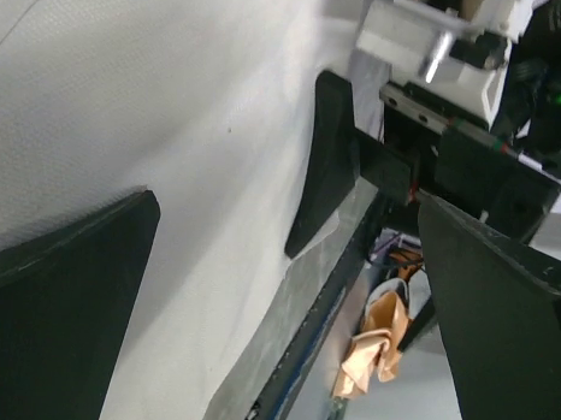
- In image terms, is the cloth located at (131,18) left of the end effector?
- Yep
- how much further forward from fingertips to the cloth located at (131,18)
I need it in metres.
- 0.022m
